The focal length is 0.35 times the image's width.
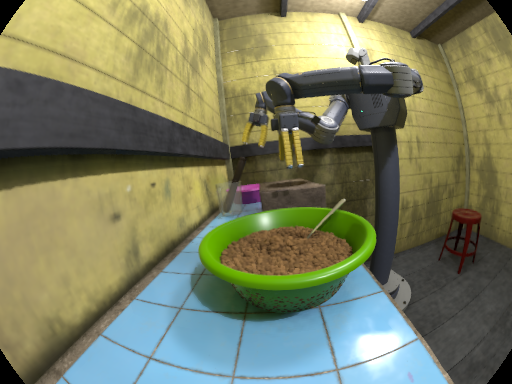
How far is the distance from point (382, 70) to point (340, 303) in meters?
0.52

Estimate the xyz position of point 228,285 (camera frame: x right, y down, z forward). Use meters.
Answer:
(-0.050, 0.171, 0.298)

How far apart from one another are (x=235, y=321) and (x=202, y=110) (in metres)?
0.92

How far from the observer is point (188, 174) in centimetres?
65.7

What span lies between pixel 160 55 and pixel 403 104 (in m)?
1.09

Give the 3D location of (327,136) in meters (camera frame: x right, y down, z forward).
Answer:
(0.286, -0.222, 0.661)

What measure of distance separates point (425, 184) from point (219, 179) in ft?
5.98

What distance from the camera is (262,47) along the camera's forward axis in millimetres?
1134

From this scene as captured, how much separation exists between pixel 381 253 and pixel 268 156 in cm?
98.1

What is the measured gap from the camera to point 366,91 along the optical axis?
0.36 m

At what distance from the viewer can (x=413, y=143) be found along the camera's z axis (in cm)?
113.7

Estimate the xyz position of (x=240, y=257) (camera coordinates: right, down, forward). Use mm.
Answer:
(-25, 106, 279)

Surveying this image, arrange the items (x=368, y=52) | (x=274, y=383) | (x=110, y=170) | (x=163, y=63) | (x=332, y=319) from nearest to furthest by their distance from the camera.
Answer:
(x=274, y=383), (x=332, y=319), (x=110, y=170), (x=163, y=63), (x=368, y=52)

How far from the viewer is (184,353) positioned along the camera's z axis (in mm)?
146

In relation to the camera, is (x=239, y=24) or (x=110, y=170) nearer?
(x=110, y=170)

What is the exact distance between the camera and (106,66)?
8.88 inches

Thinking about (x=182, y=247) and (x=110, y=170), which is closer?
(x=110, y=170)

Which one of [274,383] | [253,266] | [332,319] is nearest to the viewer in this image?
[274,383]

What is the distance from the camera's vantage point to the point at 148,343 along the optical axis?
15.1 cm

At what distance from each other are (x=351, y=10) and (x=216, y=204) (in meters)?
2.08

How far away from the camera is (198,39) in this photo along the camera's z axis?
2.505 feet

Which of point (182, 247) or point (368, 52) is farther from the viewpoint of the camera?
point (368, 52)

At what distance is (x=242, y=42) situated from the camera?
113.6 centimetres
